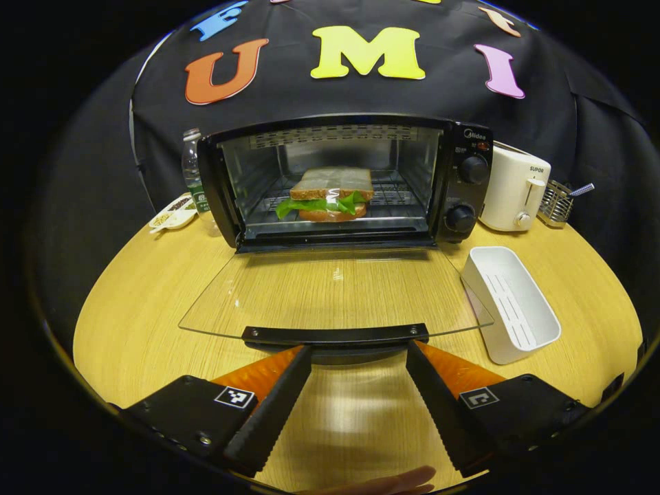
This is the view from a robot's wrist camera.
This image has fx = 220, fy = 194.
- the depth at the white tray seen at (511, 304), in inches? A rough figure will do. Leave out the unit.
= 7
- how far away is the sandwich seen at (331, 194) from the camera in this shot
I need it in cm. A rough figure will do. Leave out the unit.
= 26
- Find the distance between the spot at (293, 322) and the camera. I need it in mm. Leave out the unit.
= 216
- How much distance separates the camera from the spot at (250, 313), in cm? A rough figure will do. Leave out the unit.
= 23
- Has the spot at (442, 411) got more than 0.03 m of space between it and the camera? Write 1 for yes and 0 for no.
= 1
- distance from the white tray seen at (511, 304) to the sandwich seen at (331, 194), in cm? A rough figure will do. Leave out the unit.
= 26
